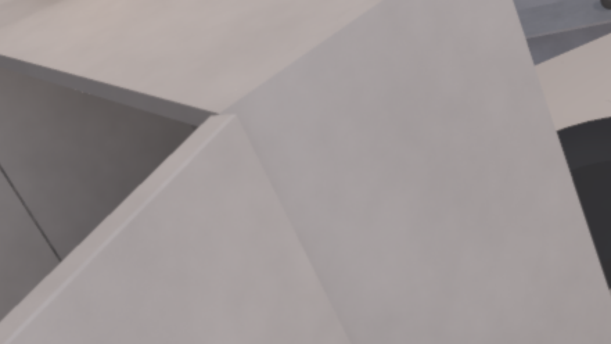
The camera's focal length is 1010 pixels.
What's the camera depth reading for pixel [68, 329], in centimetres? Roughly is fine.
34
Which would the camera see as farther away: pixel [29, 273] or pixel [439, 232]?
pixel [29, 273]
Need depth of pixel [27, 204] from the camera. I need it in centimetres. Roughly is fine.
89
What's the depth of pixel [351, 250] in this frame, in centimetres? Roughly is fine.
47
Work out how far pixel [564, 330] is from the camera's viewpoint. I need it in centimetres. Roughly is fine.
56
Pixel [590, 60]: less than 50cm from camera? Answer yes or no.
no
